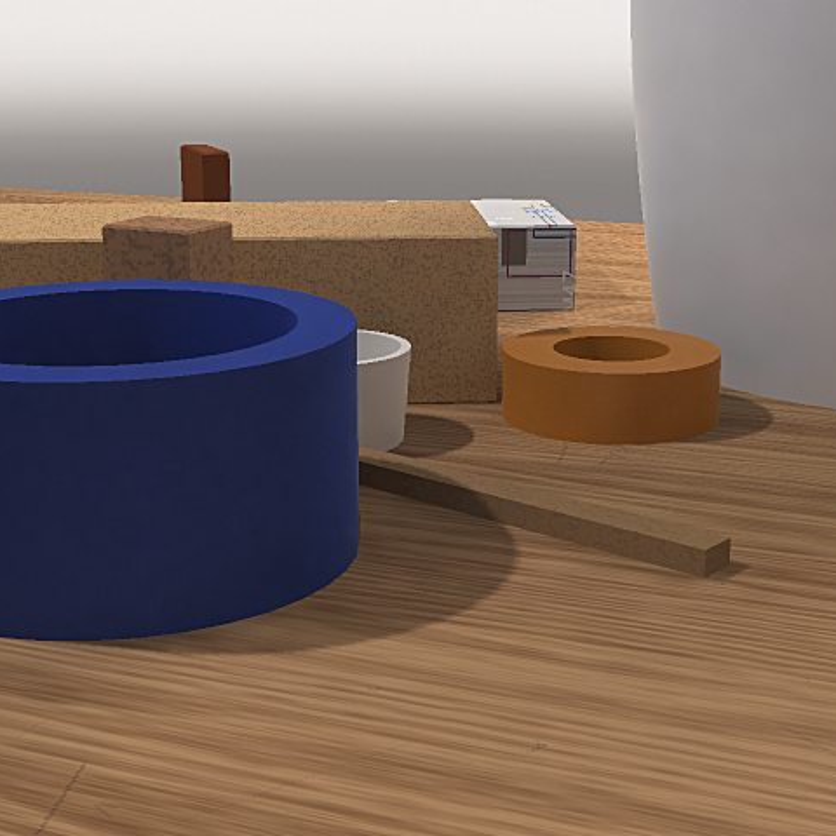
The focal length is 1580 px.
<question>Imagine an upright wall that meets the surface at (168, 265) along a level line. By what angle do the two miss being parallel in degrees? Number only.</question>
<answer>0</answer>
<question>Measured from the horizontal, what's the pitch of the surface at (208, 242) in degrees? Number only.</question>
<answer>90</answer>
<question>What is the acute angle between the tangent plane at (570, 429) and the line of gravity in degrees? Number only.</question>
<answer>0</answer>
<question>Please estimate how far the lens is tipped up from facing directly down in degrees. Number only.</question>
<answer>75</answer>
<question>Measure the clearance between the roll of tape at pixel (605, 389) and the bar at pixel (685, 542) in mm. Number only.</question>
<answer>52</answer>
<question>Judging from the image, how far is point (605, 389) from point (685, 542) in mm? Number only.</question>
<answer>92</answer>
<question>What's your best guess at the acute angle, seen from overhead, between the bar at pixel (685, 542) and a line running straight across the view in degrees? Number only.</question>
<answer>41</answer>
